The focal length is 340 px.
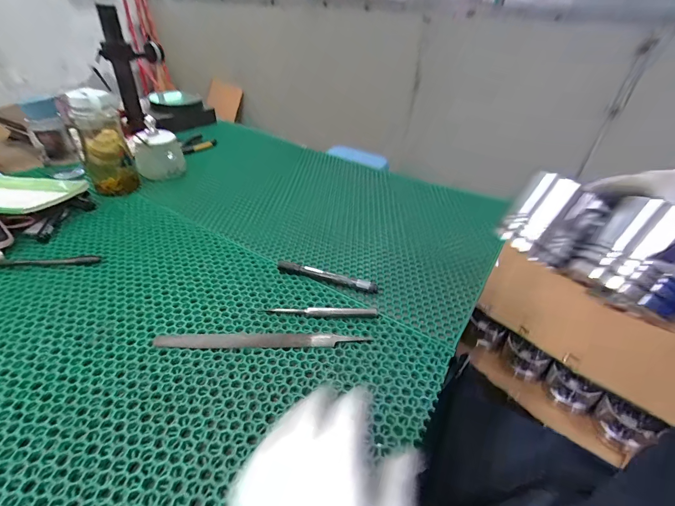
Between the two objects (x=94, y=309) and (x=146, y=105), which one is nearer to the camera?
(x=94, y=309)

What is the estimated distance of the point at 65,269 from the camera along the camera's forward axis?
478 millimetres

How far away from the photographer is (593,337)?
658mm

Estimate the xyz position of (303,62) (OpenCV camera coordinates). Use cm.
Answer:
(-17.0, -95.5, 172.0)

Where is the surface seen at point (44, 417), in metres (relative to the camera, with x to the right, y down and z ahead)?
(-0.266, 0.150, 0.313)

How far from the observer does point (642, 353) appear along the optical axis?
0.624 meters

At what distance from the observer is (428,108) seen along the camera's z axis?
159.6 centimetres

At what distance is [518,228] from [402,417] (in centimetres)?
22.1

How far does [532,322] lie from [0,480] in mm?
794

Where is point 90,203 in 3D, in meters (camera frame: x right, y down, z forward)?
(-0.443, -0.088, 0.617)

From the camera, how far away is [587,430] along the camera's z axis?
0.622 metres

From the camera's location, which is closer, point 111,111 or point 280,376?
point 280,376

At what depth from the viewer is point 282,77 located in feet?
6.271

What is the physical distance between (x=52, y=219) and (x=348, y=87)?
1.345 metres

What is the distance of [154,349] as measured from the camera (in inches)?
14.94

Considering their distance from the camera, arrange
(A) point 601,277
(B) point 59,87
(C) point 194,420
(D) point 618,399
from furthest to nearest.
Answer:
(B) point 59,87, (D) point 618,399, (C) point 194,420, (A) point 601,277

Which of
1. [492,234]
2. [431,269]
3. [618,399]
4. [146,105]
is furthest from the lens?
[146,105]

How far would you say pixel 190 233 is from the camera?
0.574 meters

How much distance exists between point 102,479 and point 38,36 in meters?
2.654

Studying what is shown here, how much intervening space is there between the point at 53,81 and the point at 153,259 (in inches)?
94.03

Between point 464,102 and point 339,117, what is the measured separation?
74.0 centimetres

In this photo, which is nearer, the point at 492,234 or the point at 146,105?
the point at 492,234

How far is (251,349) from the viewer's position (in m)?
0.382
